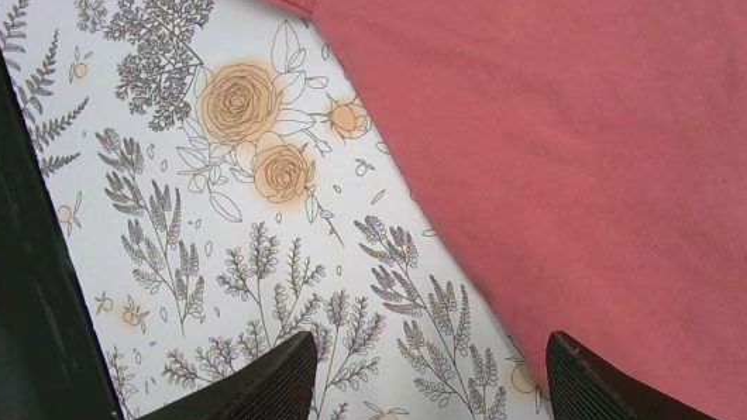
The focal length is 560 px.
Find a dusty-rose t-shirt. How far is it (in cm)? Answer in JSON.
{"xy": [629, 120], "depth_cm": 22.2}
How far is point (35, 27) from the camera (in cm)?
28.2
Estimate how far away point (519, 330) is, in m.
0.219
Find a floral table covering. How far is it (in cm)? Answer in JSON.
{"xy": [238, 212], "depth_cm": 25.2}
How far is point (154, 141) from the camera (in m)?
0.263
